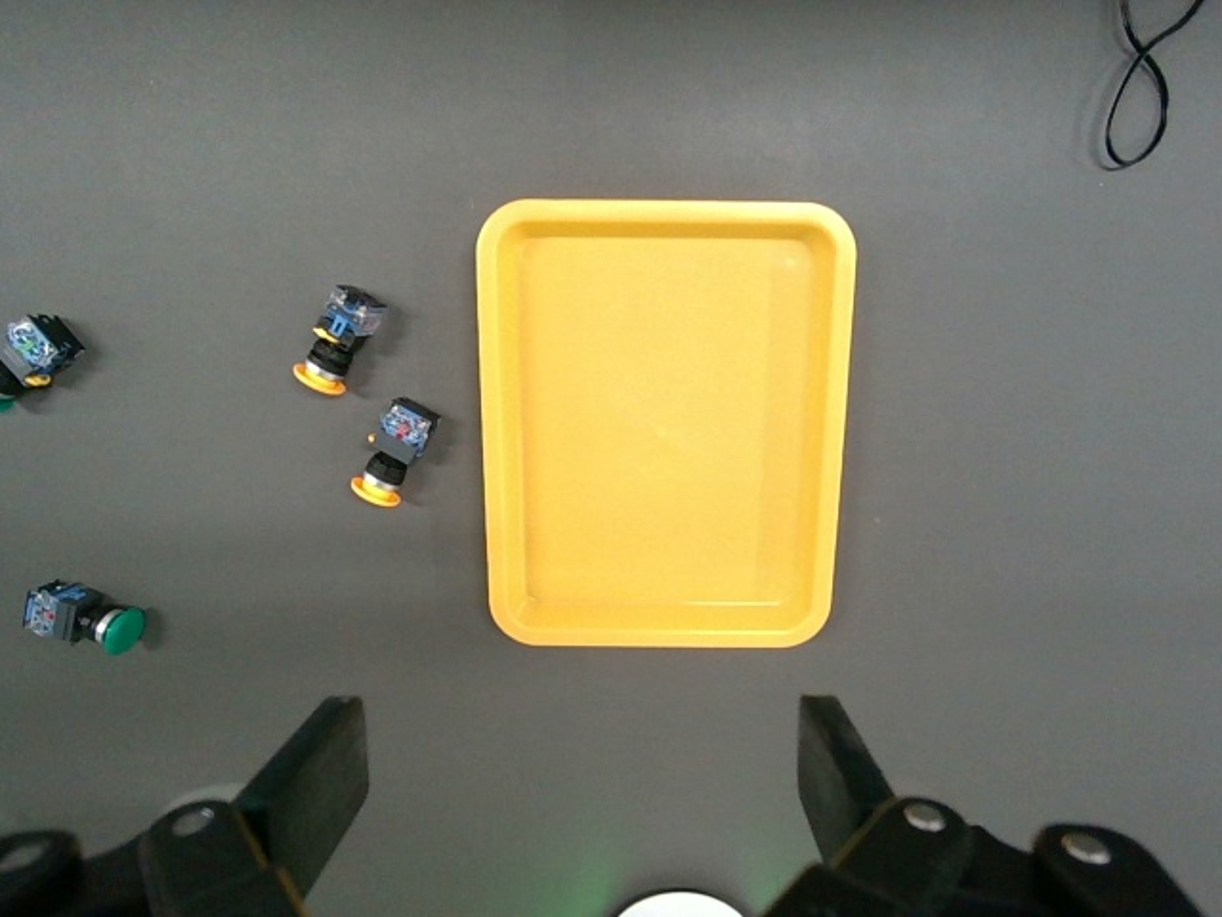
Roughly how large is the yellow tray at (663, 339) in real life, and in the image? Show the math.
Physical span ≈ 33.0 cm
Edges: (666, 203), (666, 644)
Span in pixels = 644 − 203 = 441 px
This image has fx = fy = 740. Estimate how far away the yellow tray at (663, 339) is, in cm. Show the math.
Distance from the camera = focal length × physical span ÷ span in pixels = 740 × 33.0 ÷ 441 = 55.4 cm
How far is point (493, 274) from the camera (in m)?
0.517
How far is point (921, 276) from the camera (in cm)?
54.3
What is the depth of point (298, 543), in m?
0.601
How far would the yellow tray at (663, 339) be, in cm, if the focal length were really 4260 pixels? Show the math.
Distance from the camera = focal length × physical span ÷ span in pixels = 4260 × 33.0 ÷ 441 = 318.8 cm
